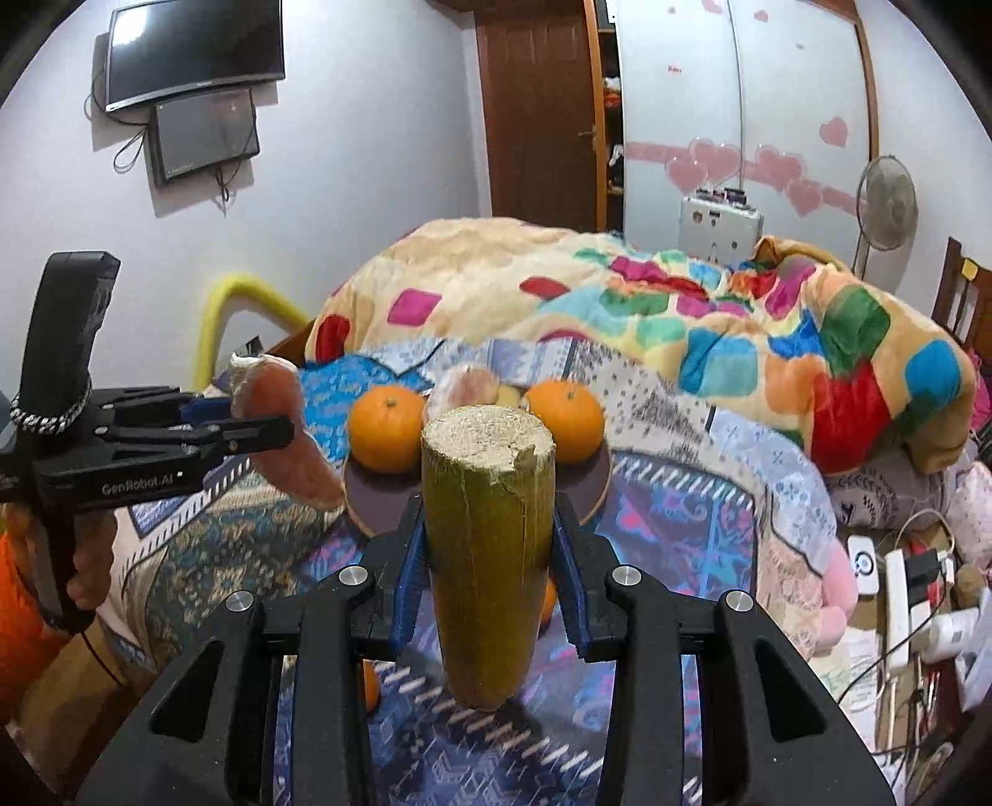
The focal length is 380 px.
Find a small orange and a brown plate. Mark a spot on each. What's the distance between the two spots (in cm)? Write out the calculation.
Small orange: at (566, 407), depth: about 25.0 cm
Brown plate: at (377, 499), depth: about 25.7 cm
Offset in the image plane: about 14.4 cm
Depth offset = 25.7 - 25.0 = 0.7 cm
Distance = sqrt(offset in the image plane^2 + depth offset^2) = sqrt(14.4^2 + 0.7^2) = 14.4 cm
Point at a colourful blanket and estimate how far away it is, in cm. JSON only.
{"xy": [787, 342], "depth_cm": 49.5}
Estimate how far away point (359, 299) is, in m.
0.738
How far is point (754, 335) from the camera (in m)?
0.495
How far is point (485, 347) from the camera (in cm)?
50.6
